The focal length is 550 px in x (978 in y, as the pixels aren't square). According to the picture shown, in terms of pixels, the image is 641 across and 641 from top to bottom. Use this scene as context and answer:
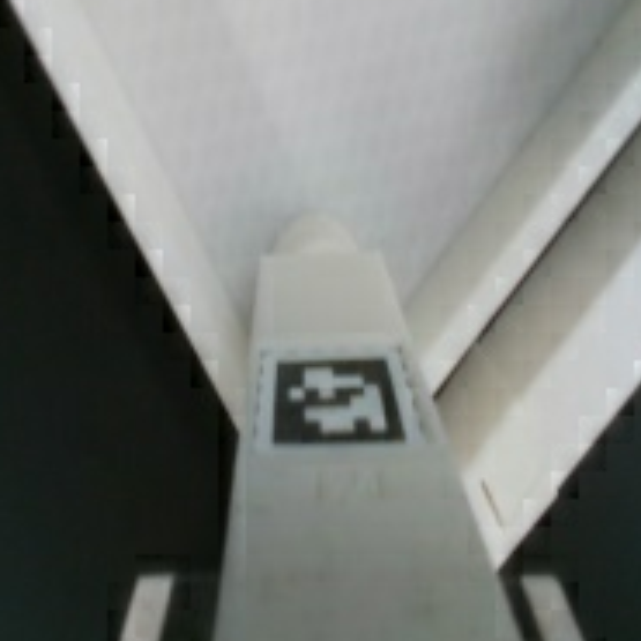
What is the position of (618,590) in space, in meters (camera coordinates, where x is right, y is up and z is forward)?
(0.107, -0.055, 0.200)

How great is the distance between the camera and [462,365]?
18.1 cm

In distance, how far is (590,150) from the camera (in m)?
0.151

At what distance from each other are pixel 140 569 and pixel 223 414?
42mm

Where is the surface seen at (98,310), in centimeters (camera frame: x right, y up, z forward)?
(-6.8, 0.2, 16.7)

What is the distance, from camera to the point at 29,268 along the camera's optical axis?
6.43 inches

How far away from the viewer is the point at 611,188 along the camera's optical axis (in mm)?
167

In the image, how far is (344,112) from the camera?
164 mm

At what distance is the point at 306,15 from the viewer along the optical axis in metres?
0.158

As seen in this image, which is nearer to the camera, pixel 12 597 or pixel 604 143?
pixel 604 143

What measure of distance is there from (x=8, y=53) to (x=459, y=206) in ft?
0.441

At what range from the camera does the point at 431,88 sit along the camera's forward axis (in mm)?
165

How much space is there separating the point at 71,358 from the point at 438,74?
0.122 m

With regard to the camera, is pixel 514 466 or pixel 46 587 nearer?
pixel 514 466

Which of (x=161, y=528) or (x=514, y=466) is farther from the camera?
(x=161, y=528)

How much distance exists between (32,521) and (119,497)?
28 millimetres

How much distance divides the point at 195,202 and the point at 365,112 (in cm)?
5.3

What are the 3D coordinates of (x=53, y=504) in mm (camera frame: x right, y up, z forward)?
(-87, -34, 176)

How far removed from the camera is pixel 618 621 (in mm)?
203

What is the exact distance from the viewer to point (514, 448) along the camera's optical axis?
0.516 ft
